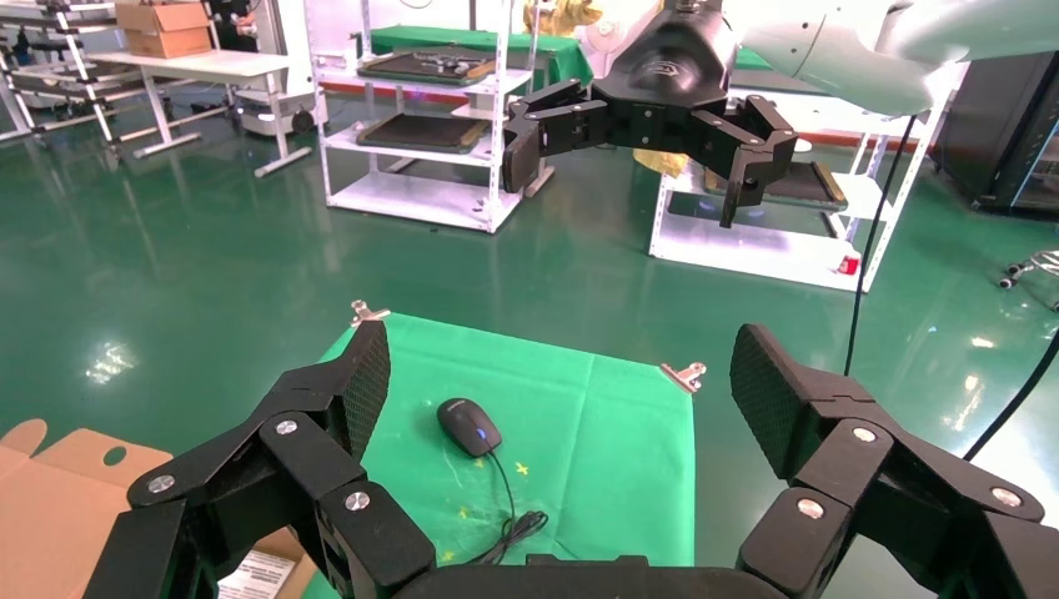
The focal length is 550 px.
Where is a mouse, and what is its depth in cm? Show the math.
Location: (468, 427)
Opposite edges: (448, 400), (487, 452)
Apparent span = √((487 − 448)² + (452 − 400)²) = 65 px
Physical span ≈ 9.0 cm
Depth = focal length × physical span / apparent span = 550 × 9.0 / 65 = 76.2 cm
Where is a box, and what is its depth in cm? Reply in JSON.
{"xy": [166, 28], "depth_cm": 302.3}
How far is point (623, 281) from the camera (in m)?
2.558
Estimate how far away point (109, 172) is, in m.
3.298
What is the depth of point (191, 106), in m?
4.375
